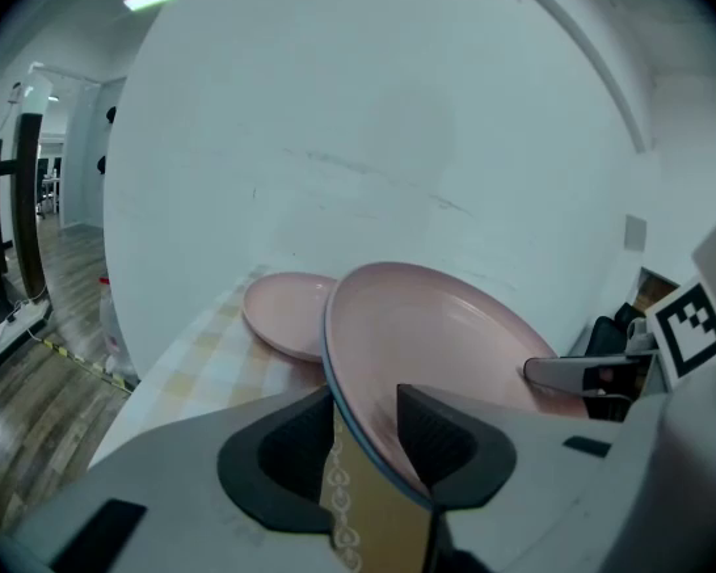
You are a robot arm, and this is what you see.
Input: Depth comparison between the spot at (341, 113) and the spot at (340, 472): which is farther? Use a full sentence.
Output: Comparing how far the spot at (341, 113) and the spot at (340, 472) are from the camera, the farther is the spot at (341, 113).
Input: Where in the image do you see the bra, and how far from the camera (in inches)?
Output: The camera can't see the bra from here.
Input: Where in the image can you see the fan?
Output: I can't spot any fan.
